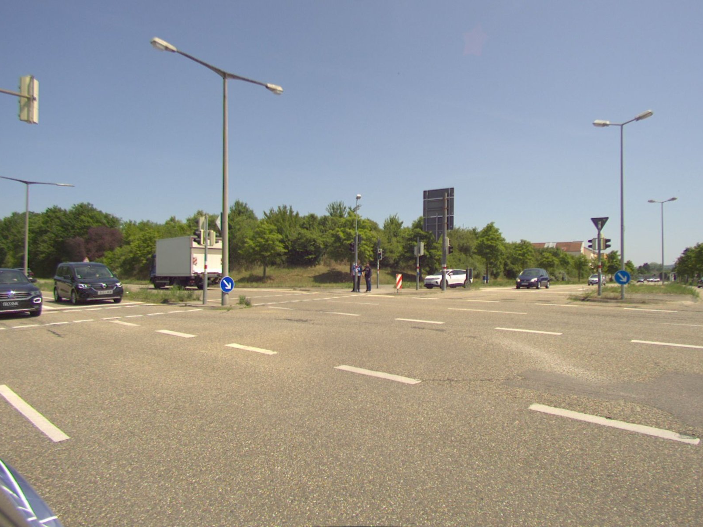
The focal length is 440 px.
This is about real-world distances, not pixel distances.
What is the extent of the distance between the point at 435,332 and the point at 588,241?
16.7 meters

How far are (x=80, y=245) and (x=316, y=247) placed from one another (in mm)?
42144

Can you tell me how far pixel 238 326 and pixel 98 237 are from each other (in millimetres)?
70135

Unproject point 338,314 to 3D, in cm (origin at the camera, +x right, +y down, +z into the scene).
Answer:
(-41, 159, 1408)

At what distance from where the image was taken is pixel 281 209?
53752 mm

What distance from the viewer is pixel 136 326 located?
1173 cm

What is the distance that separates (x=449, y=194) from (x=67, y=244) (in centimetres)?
7532

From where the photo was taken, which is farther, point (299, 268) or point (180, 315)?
point (299, 268)

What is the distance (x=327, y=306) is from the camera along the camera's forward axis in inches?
677

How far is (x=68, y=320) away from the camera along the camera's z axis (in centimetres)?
1335

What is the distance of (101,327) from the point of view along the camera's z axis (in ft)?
37.5

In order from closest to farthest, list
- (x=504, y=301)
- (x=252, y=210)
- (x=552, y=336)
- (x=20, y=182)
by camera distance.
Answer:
(x=552, y=336) → (x=504, y=301) → (x=20, y=182) → (x=252, y=210)

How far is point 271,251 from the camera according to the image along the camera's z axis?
44.7 metres

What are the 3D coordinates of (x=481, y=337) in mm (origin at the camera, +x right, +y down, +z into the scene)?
(2713, 1491, 9047)

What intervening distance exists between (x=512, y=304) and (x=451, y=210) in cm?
1286

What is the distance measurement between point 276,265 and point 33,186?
2324cm

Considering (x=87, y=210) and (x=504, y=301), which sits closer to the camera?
(x=504, y=301)

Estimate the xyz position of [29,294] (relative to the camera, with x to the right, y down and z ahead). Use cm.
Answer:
(-1046, 97, 1451)

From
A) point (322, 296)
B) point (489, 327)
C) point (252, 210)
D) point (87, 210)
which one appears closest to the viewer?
point (489, 327)

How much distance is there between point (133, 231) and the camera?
70.9 metres

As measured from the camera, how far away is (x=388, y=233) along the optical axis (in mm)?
53744

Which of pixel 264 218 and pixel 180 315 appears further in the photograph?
pixel 264 218

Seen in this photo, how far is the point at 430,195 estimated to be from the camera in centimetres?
2977
